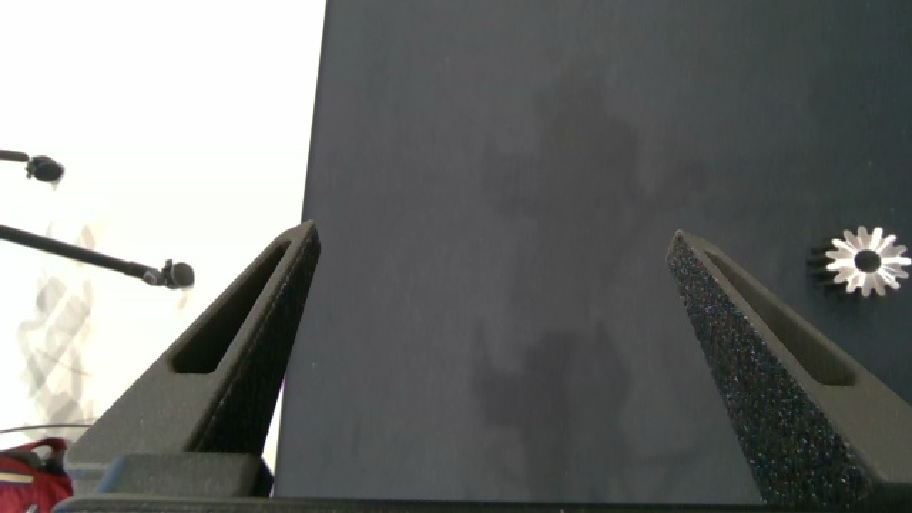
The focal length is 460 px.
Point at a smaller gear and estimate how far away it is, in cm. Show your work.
Position in the image: (869, 261)
Endpoints: (866, 228), (871, 290)
Apparent span = √((871 - 866)² + (290 - 228)²) = 62 px
Physical span ≈ 4.5 cm
Depth = focal length · physical span / apparent span = 460 · 4.5 / 62 = 33.4 cm
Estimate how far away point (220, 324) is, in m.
0.09
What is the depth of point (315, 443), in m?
0.44
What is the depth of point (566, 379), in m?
0.40
